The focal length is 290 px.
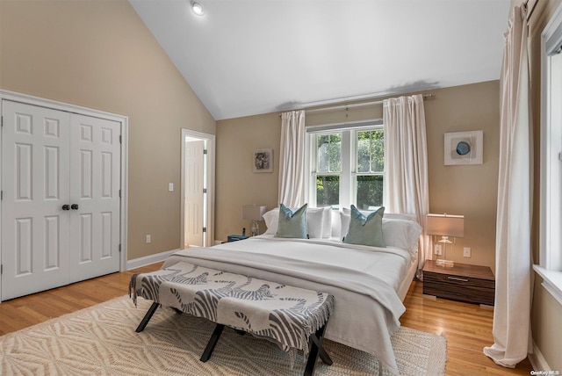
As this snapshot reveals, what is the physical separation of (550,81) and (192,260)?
113 inches

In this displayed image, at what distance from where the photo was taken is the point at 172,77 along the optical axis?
4.54 metres

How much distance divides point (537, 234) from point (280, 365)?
6.22 feet

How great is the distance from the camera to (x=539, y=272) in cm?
173

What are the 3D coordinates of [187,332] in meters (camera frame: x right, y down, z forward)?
(-0.74, 1.14, 2.27)

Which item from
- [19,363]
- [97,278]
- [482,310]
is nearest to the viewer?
[19,363]

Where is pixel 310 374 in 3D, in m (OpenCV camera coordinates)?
(0.17, 1.05, 1.62)

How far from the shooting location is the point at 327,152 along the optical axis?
4.38 m

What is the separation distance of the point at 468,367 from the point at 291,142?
340 centimetres

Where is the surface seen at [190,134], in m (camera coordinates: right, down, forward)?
(-1.55, -0.90, 4.90)

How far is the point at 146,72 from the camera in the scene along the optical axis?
415cm

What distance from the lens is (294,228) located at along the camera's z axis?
3537 mm

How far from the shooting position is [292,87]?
14.0 feet

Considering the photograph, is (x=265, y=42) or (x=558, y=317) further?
(x=265, y=42)

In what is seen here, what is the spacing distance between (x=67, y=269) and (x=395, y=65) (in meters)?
4.60

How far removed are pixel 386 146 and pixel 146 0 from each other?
3.66m

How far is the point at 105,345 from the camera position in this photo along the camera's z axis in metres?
2.07

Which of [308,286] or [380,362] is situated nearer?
[380,362]

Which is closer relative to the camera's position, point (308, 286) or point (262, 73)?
point (308, 286)

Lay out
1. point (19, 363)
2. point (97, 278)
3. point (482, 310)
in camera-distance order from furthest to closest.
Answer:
point (97, 278) → point (482, 310) → point (19, 363)

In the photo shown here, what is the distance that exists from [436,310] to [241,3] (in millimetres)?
3895

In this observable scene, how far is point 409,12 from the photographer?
2.92m

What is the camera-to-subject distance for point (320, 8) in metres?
3.11
